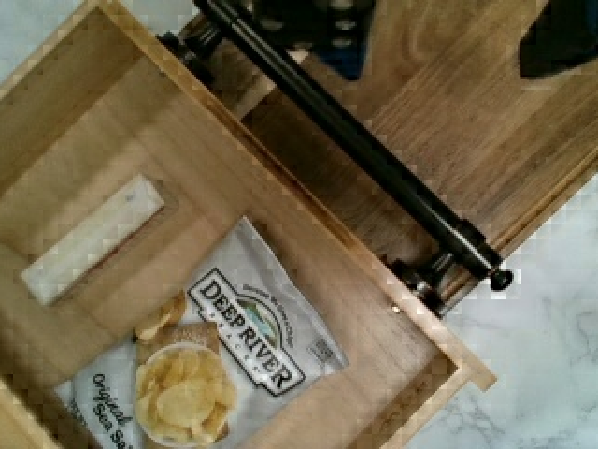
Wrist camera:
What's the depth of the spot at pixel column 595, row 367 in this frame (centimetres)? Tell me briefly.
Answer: Its depth is about 43.1 cm.
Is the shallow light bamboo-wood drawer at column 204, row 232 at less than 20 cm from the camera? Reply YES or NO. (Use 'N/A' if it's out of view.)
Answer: NO
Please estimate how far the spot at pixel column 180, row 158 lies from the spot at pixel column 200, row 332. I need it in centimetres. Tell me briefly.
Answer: Close to 14.0 cm.
